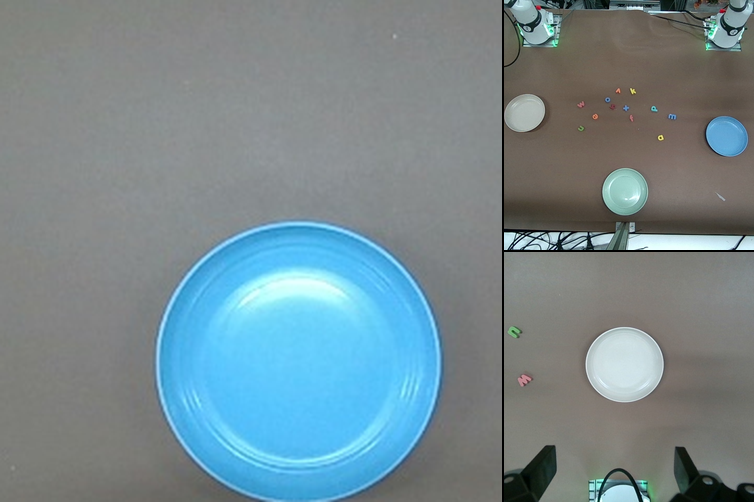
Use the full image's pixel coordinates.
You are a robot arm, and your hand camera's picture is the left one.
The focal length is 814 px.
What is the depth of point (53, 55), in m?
0.579
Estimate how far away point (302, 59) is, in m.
0.572
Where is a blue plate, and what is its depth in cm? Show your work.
Location: (298, 363)
Edge pixels: (156, 363), (440, 363)
Span in pixels = 440 - 156 = 284 px
Physical span ≈ 19.8 cm
Distance from the camera = focal length · physical span / span in pixels = 814 · 19.8 / 284 = 56.8 cm
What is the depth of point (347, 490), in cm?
57.0
